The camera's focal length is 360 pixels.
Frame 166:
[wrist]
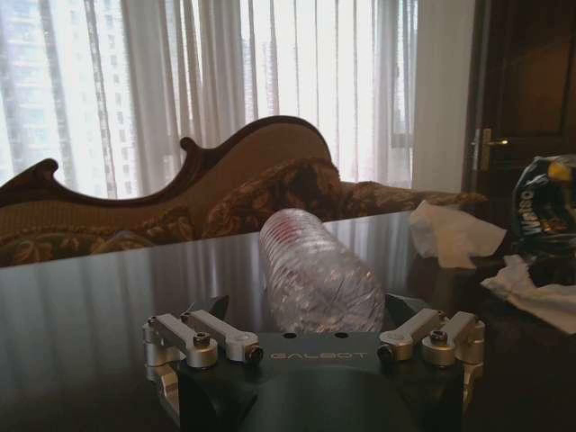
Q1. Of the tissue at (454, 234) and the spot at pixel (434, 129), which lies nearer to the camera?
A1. tissue at (454, 234)

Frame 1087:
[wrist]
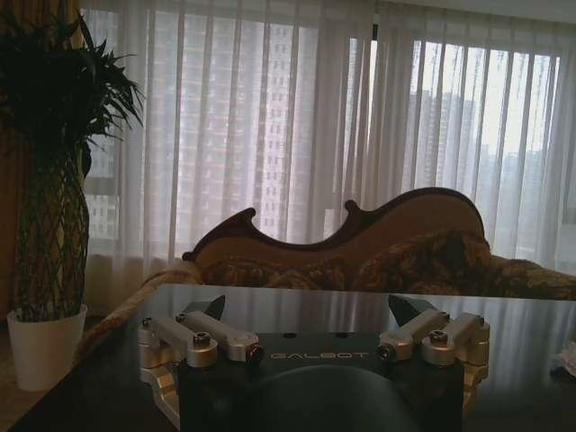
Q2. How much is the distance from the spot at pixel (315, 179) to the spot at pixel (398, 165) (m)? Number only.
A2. 0.63

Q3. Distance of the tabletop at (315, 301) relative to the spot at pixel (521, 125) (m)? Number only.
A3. 2.80

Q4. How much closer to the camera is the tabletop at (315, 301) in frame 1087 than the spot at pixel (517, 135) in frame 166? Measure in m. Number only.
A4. 1.47

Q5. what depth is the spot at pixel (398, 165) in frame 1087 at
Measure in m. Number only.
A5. 2.61

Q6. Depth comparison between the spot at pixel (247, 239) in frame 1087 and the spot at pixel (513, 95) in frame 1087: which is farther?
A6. spot at pixel (513, 95) in frame 1087

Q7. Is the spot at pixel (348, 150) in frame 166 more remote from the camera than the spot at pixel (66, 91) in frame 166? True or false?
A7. true

